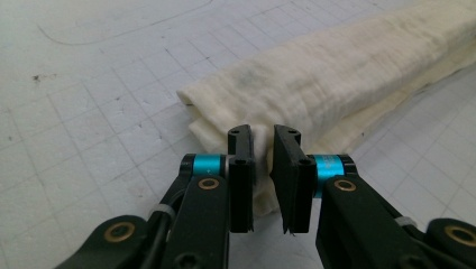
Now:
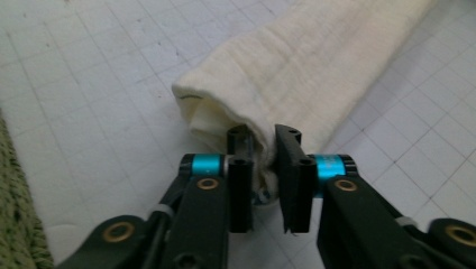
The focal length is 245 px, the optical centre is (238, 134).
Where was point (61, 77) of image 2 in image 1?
[23, 179]
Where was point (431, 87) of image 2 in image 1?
[437, 154]
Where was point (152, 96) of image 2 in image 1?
[131, 196]
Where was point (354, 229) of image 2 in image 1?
on the gripper
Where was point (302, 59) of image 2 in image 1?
hidden
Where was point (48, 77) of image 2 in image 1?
[7, 181]
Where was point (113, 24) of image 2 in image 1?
[89, 105]
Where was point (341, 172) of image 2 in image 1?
on the gripper
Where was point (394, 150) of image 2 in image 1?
hidden
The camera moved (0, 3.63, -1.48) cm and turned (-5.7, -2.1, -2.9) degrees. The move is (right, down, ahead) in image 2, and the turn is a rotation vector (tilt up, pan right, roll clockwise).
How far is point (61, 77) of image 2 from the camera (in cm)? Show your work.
Same point in image 1: (23, 179)
Lens distortion: small
With the camera's turn undone = (23, 179) rotated by (5.7, 2.1, 2.9) degrees = (39, 143)
Parallax in y = 143 - 77 = 66 px
Pixels from centre = 143 - 134 = 9 px
Depth = (focal length · move down - pixels from centre · move ahead) / parallax = (245 · 3.63 - 9 · (-1.48)) / 66 = (889.35 - (-13.32)) / 66 = 902.67 / 66 = 13.7 cm
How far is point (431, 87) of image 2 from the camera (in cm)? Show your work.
Same point in image 1: (437, 154)
Lens distortion: small
With the camera's turn undone = (437, 154) rotated by (5.7, 2.1, 2.9) degrees = (451, 140)
Parallax in y = 140 - 87 = 53 px
Pixels from centre = 140 - 134 = 6 px
Depth = (focal length · move down - pixels from centre · move ahead) / parallax = (245 · 3.63 - 6 · (-1.48)) / 53 = (889.35 - (-8.88)) / 53 = 898.23 / 53 = 16.9 cm
